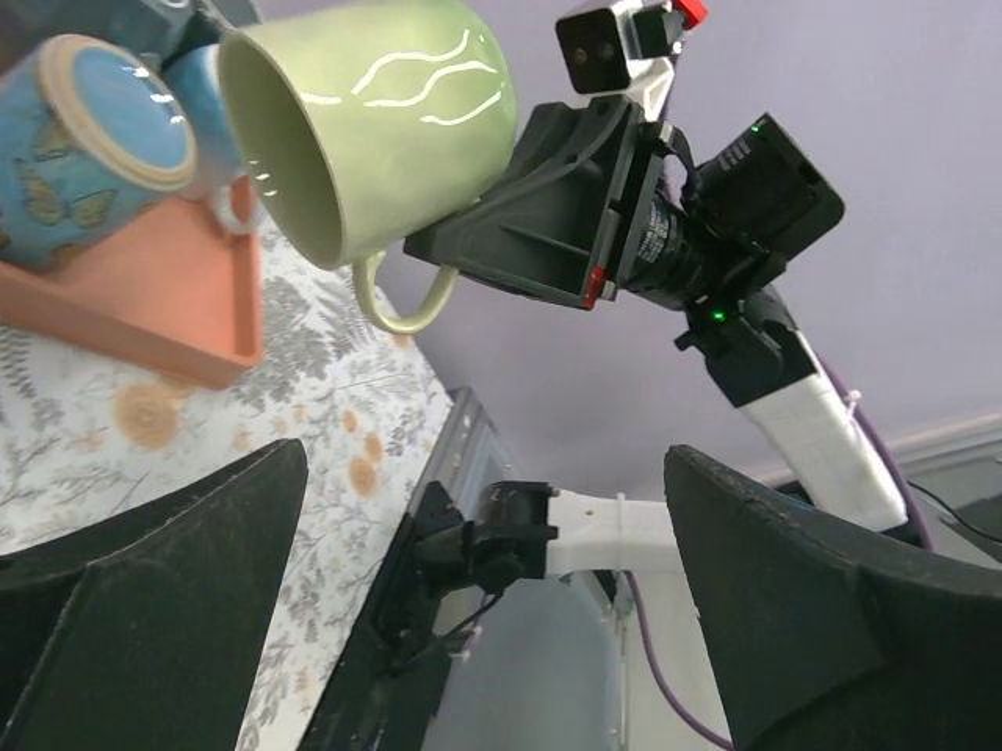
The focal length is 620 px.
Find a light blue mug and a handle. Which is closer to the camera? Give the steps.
Light blue mug: pixel (193, 79), depth ≈ 42.1 cm
Handle: pixel (364, 273), depth ≈ 24.3 cm
Comparison: 24.3 < 42.1
Answer: handle
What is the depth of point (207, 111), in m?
0.426
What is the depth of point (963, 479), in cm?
75.8
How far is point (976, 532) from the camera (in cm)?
63.6
